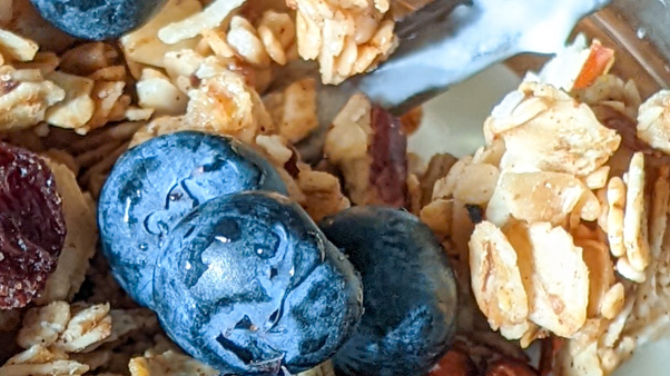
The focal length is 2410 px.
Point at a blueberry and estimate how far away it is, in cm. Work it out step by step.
Position in the image: (254, 285)
Opposite edges: (159, 256), (357, 316)
Span in pixels = sqrt((357 - 159)^2 + (316 - 256)^2) = 207 px
Physical span: about 1.5 cm
Depth = focal length * physical span / span in pixels = 2410 * 1.5 / 207 = 17.5 cm
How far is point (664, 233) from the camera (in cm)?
18.8
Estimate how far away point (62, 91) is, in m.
0.194
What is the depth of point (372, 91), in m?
0.206
